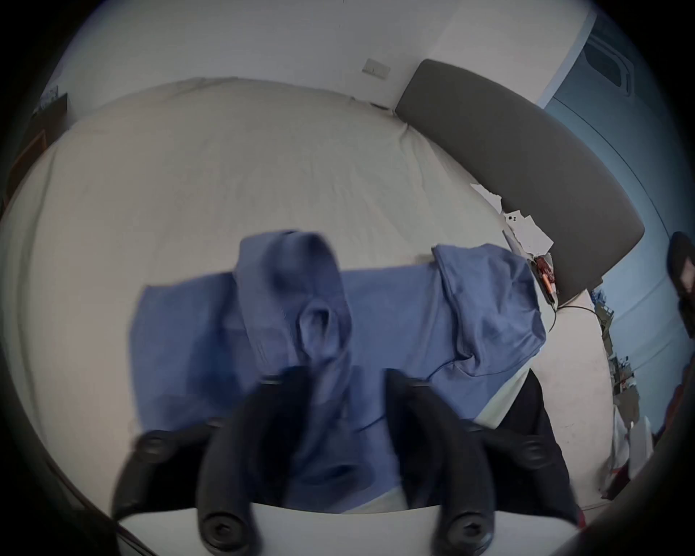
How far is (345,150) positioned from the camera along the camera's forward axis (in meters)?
0.368

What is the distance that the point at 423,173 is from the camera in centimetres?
46.1

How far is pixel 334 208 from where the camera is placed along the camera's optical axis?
0.799ft

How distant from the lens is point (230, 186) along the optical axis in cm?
20.2

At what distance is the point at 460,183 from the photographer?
0.581m

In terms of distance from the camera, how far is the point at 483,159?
2.270ft

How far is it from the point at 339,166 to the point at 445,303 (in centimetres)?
27.0

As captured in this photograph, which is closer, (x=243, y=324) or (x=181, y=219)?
(x=243, y=324)

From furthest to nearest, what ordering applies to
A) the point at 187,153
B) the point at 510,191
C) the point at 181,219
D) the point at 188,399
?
the point at 510,191 > the point at 187,153 > the point at 181,219 > the point at 188,399

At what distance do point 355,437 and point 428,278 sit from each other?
0.536 ft

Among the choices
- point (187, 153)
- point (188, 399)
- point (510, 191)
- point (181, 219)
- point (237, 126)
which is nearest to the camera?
point (188, 399)

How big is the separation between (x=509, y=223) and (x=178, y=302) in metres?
0.906

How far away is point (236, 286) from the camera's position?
135 mm

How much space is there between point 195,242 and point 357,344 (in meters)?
0.165

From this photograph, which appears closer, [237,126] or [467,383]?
[467,383]

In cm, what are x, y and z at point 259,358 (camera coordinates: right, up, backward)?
(-5.6, -5.0, -11.7)

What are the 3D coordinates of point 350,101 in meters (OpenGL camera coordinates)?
(0.012, 0.963, -0.843)

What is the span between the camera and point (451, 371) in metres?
0.165

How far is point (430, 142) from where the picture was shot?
2.815 ft

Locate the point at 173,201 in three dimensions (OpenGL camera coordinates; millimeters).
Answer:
(-192, 86, -162)

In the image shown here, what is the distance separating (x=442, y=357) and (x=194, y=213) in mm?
280

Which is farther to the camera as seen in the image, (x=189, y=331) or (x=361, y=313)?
(x=361, y=313)

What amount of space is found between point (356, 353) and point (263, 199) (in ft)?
0.615
